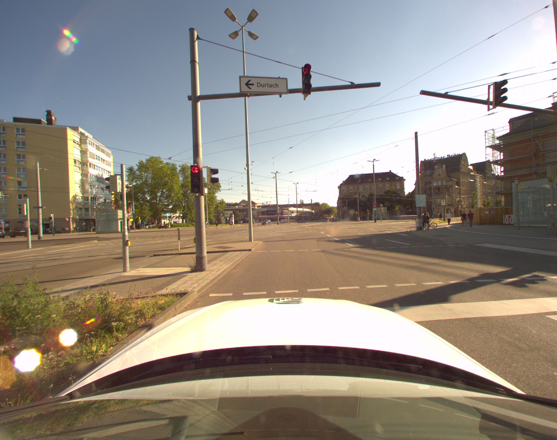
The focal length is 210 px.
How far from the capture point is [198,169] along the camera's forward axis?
20.0 feet

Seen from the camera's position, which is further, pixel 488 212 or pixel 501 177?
pixel 501 177

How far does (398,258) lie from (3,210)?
69666mm

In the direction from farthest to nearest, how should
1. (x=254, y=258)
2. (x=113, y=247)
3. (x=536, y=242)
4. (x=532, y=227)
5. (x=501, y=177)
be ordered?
(x=501, y=177) > (x=532, y=227) > (x=113, y=247) > (x=536, y=242) > (x=254, y=258)

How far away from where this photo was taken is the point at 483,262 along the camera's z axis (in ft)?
23.4

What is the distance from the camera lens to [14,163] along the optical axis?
42.6 m

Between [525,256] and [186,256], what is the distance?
1377 cm

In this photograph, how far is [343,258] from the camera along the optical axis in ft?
26.7

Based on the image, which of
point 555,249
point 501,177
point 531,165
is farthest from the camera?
point 501,177

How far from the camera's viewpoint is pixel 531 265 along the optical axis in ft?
21.5

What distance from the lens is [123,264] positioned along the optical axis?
27.2 feet

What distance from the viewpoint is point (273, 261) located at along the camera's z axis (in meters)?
7.74

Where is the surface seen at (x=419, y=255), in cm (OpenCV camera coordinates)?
(566, 149, 859)

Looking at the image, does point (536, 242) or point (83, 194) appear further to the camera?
point (83, 194)

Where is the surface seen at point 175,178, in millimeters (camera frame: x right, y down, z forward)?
(-28457, -10562, 55419)

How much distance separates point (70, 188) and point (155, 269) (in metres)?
57.8

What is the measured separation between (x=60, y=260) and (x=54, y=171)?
53.3 metres

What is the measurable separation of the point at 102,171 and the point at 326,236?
218 ft

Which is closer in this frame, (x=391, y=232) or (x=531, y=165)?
(x=391, y=232)

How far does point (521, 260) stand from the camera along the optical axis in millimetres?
7245

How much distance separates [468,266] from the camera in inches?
254

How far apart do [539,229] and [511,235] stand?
5.15 meters

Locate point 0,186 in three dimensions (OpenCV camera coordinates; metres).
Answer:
(-56.92, -6.51, 42.13)
